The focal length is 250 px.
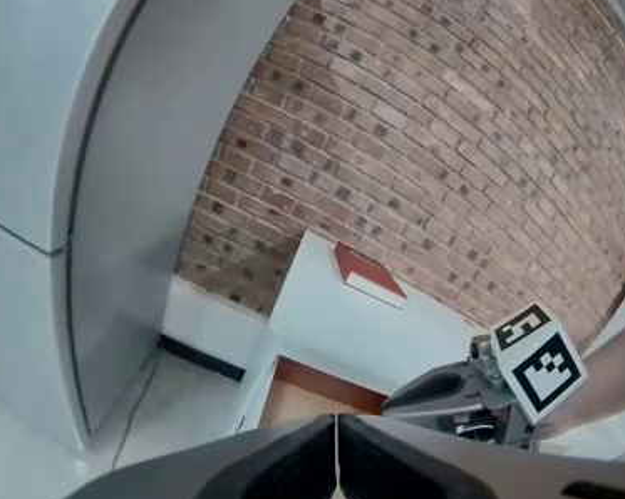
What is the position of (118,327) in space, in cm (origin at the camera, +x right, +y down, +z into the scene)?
(-53.8, 19.5, 58.5)

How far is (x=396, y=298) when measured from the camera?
0.588 meters

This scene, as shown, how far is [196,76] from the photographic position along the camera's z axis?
0.472 metres

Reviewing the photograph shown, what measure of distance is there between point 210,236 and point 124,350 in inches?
19.04

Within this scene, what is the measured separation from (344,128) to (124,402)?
47.49 inches

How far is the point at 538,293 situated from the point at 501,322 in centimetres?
113.7

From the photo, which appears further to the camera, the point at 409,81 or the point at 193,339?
the point at 193,339

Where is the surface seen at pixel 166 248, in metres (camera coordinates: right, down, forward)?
(-0.459, -0.013, 0.750)

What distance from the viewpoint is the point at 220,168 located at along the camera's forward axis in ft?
2.756

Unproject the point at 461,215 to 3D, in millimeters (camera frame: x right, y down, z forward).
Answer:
(549, -142, 856)

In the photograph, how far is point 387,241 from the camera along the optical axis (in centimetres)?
89.7

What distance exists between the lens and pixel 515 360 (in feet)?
0.476

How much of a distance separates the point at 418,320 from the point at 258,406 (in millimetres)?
456

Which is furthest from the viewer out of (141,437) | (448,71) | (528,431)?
(448,71)

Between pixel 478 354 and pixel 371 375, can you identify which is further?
pixel 371 375

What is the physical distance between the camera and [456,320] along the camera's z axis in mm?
834

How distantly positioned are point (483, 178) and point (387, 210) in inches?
15.25

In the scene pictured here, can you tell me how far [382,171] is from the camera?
0.831 m

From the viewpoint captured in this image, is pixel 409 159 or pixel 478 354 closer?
pixel 478 354

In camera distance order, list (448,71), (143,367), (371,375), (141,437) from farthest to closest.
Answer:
(143,367), (448,71), (141,437), (371,375)

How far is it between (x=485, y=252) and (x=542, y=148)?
1.612 feet

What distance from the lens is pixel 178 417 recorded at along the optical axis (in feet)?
2.463

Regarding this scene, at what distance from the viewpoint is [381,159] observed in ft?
2.693
